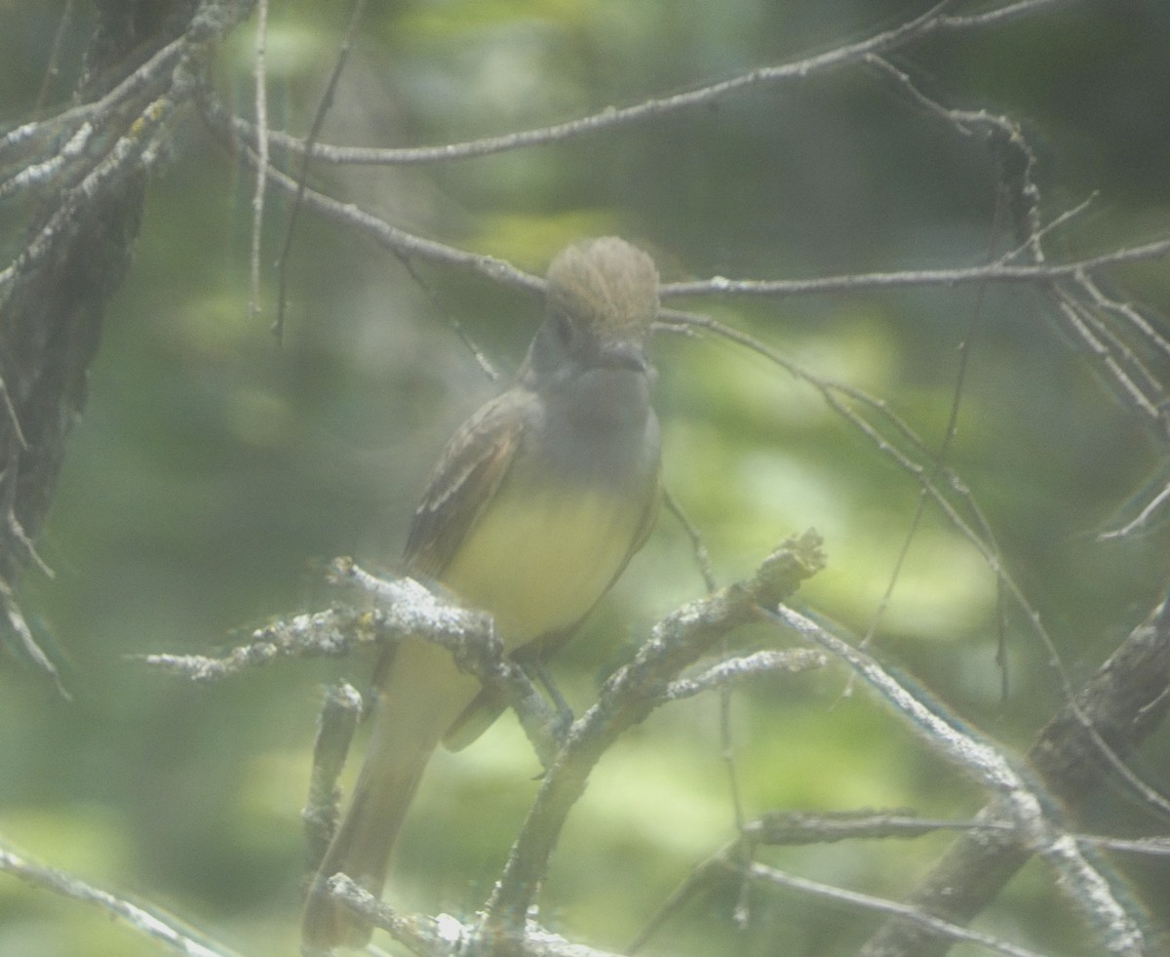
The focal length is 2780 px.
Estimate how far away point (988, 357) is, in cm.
91.1
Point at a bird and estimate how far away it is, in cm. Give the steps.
Position in the image: (513, 540)
Edges: (320, 950), (647, 259)
Apparent size = √((647 − 320)² + (950 − 259)²) = 764 px
Real size ≈ 20.4 cm
Depth = focal length × real size / apparent size = 2780 × 20.4 / 764 = 74.2 cm
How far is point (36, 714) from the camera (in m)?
0.815
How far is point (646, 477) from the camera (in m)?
0.743
